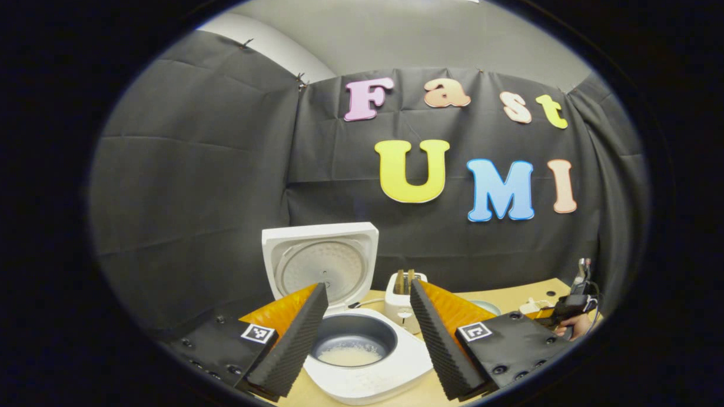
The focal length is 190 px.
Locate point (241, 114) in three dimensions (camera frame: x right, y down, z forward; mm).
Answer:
(-578, -479, 662)

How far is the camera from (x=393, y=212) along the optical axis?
85.9cm

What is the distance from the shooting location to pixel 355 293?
1.477 feet

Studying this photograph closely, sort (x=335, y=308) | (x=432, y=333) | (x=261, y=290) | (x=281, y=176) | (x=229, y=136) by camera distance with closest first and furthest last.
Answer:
(x=432, y=333), (x=335, y=308), (x=229, y=136), (x=261, y=290), (x=281, y=176)

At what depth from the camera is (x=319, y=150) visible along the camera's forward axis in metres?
0.974

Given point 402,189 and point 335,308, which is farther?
point 402,189

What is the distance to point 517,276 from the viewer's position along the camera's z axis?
2.059ft

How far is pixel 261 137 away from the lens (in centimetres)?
81.4

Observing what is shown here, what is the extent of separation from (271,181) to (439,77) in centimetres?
115.6

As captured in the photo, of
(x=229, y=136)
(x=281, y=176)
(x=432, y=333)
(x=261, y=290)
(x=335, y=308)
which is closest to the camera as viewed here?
(x=432, y=333)

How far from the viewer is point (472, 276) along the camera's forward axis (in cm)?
72.5

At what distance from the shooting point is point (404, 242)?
2.758 feet

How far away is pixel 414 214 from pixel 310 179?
0.576m

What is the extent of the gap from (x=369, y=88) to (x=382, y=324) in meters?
1.236

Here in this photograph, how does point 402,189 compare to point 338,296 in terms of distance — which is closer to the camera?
point 338,296

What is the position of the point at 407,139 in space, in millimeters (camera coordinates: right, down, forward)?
(221, -354, 850)

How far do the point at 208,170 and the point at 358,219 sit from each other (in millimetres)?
732

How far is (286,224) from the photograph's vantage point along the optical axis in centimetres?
99.5

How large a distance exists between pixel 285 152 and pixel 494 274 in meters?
1.338

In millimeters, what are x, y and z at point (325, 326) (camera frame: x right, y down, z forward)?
(-97, 362, 382)

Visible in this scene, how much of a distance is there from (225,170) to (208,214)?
223 millimetres

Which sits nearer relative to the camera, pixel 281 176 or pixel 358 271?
pixel 358 271

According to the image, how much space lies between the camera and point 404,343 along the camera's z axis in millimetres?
287
